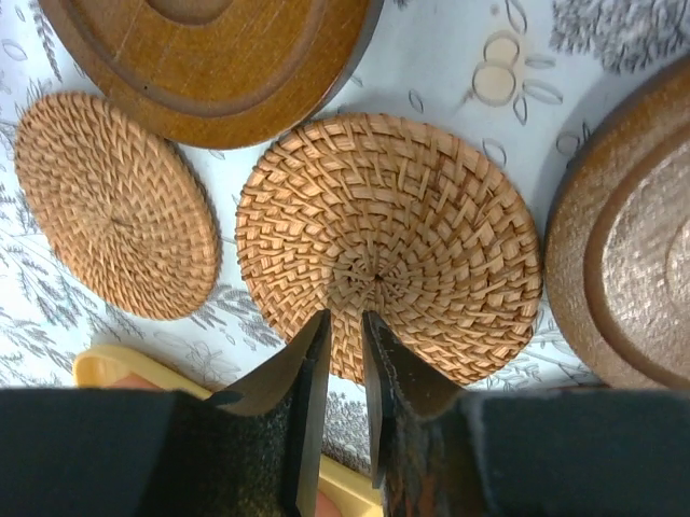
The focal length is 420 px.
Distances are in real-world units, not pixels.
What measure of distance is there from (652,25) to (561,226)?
4.7 cm

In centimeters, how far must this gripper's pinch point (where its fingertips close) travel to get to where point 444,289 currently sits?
3.6

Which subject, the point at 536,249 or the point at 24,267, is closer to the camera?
the point at 536,249

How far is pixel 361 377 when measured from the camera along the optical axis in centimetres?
17.0

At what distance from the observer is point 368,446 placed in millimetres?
200

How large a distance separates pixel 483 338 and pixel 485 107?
0.239ft

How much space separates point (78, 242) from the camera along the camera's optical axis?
18.6 cm

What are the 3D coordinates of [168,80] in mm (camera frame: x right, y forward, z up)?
(-54, 126, 55)

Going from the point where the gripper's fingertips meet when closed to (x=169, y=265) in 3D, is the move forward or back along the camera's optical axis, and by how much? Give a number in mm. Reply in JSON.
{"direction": "forward", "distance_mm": 23}

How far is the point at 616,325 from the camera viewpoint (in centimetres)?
11.7

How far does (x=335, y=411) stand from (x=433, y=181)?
0.404 feet

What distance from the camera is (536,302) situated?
127mm

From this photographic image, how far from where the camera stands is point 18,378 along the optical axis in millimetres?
301

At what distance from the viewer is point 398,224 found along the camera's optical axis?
0.130m

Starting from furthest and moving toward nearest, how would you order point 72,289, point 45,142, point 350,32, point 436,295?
point 72,289 > point 45,142 > point 436,295 > point 350,32

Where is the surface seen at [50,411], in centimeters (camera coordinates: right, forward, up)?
(-2.3, 3.3, -1.2)

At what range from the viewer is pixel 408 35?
10.7 centimetres

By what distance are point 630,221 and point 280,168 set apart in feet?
0.322

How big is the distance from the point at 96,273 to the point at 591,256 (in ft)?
0.645

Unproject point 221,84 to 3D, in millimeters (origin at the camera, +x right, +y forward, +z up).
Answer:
(-37, 121, 52)

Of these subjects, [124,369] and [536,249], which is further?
[124,369]

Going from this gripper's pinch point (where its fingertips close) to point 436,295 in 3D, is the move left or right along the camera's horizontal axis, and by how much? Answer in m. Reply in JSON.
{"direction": "right", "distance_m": 0.029}

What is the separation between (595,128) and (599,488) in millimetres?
99

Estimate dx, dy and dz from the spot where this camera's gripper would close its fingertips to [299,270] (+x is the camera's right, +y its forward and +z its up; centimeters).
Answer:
(-1.7, 0.4, 1.6)

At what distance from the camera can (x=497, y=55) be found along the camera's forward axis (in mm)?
102

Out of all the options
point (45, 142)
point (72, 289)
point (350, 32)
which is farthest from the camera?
point (72, 289)

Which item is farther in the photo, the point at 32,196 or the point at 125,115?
the point at 32,196
